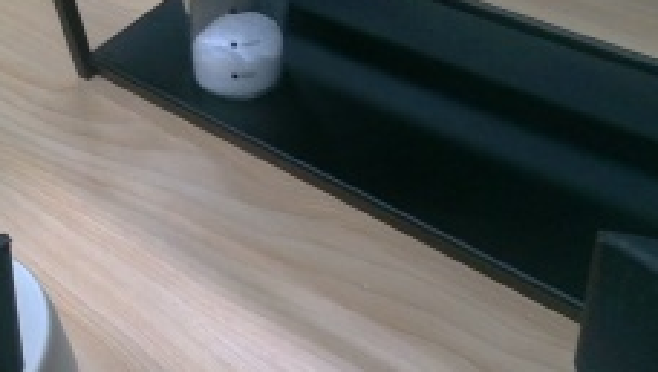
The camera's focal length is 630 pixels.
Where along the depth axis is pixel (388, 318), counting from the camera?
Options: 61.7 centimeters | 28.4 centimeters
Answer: 28.4 centimeters
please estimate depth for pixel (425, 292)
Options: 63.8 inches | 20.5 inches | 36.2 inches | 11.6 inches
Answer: 11.6 inches
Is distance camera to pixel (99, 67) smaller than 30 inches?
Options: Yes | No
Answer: Yes
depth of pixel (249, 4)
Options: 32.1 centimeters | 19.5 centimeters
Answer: 32.1 centimeters
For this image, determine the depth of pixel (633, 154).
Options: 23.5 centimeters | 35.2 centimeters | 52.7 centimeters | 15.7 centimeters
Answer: 35.2 centimeters
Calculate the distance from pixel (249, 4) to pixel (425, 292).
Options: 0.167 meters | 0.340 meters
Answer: 0.167 meters
